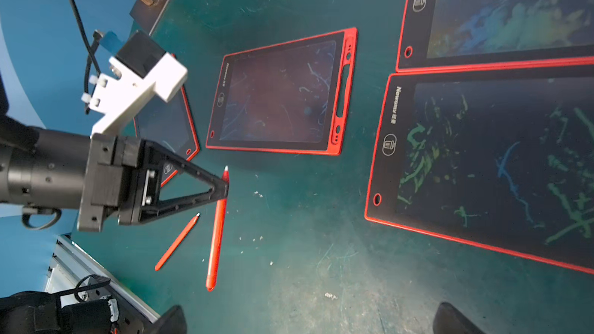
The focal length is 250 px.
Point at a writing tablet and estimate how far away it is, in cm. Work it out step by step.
Location: (278, 93)
Endpoints: (278, 152), (284, 42)
Span in the image = √((284 − 278)² + (152 − 42)²) = 110 px
Real span ≈ 14.7 cm
Depth = focal length × real span ÷ span in the image = 250 × 14.7 ÷ 110 = 33.4 cm
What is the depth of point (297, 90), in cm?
32.6
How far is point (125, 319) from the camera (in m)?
0.40
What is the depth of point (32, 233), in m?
0.56
